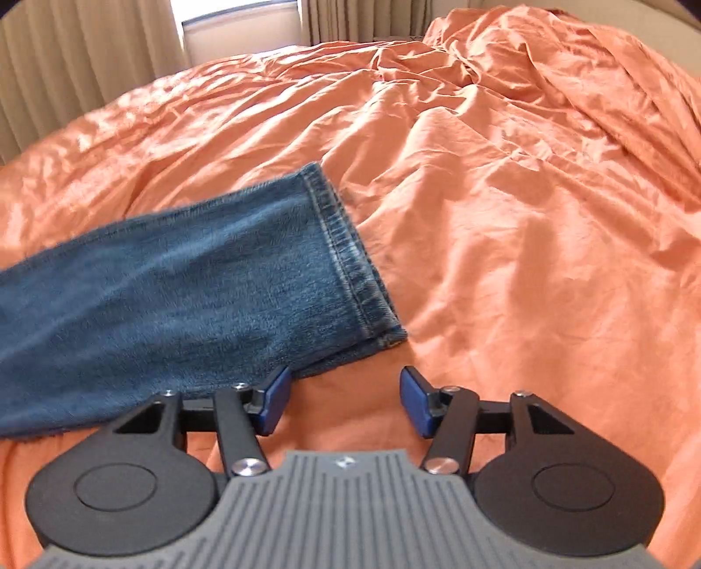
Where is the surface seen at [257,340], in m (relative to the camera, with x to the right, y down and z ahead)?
(-0.048, 0.026, 0.170)

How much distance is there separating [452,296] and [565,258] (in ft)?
0.362

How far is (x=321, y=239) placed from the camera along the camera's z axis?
217mm

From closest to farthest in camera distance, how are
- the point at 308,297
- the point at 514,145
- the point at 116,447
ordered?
the point at 116,447 → the point at 308,297 → the point at 514,145

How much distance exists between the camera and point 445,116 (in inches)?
12.99

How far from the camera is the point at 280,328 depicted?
0.575ft

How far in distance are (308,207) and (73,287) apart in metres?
0.198

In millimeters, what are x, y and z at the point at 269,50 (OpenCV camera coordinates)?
(-377, -1177, 1249)

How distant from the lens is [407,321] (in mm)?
180

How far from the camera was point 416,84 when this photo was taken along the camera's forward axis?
1.399 ft

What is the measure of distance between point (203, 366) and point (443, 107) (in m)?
0.380

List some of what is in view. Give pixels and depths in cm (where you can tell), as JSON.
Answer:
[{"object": "wrinkled orange sheet", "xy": [503, 197], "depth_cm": 23.9}, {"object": "bright window", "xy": [219, 6]}, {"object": "jeans", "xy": [184, 298], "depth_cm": 18.8}]

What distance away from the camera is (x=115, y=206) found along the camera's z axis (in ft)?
0.852

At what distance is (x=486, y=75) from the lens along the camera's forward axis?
1.558 feet

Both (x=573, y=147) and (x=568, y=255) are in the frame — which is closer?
(x=568, y=255)

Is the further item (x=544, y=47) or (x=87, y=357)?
(x=544, y=47)

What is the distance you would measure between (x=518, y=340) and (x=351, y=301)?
0.097 metres

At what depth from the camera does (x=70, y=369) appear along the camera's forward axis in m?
0.147
